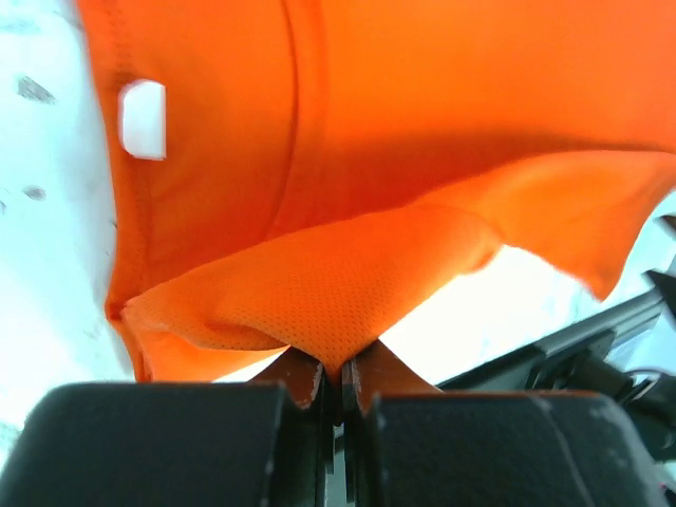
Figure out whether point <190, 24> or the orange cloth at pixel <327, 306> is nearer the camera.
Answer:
The orange cloth at pixel <327, 306>.
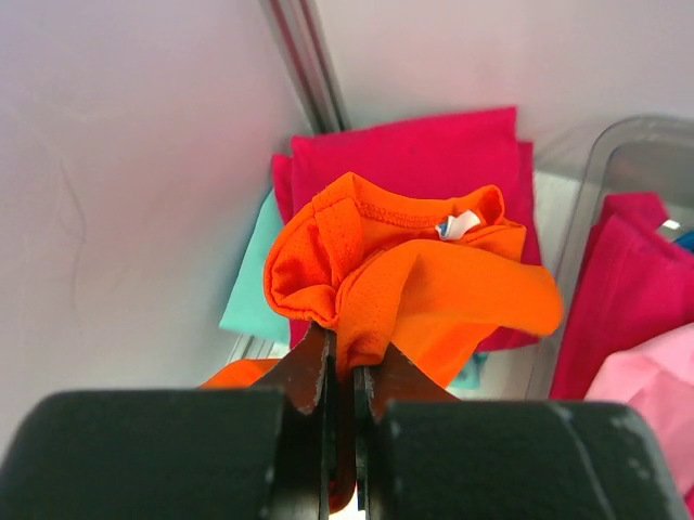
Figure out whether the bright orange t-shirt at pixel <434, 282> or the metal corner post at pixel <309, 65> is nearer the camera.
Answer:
The bright orange t-shirt.
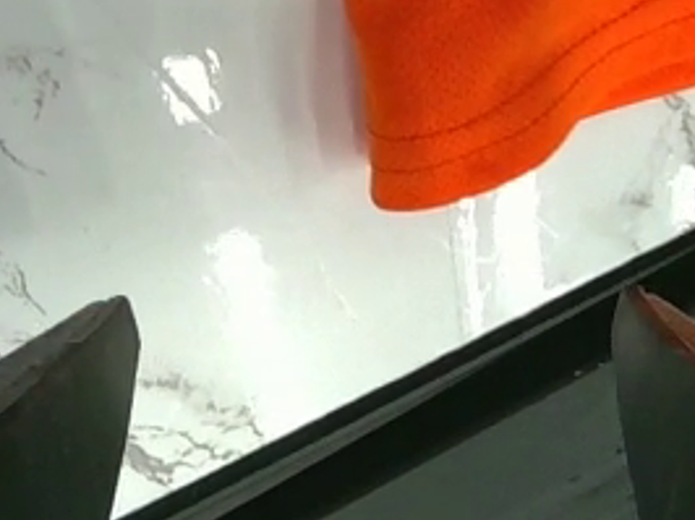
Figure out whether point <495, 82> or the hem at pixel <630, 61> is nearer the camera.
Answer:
Point <495, 82>.
